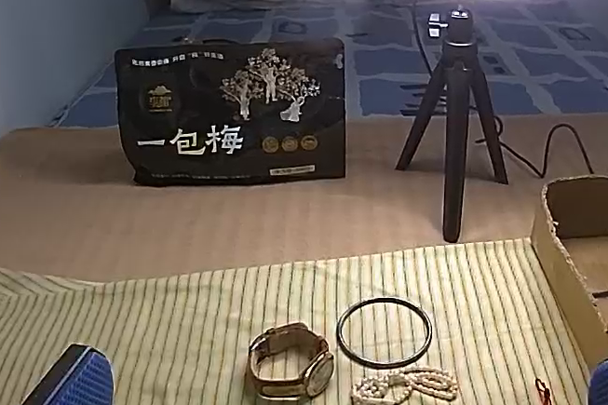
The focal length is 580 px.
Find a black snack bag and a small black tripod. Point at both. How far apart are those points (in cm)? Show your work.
Black snack bag: pixel (201, 109), depth ≈ 55.9 cm
Small black tripod: pixel (460, 80), depth ≈ 49.6 cm
Gap across the image ≈ 24.6 cm
Depth gap = 55.9 - 49.6 = 6.3 cm
Total distance = √(gap across the image² + depth gap²) = √(24.6² + 6.3²) = 25.4 cm
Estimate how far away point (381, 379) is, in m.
0.38
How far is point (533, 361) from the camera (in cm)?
38.5
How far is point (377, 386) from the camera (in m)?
0.37
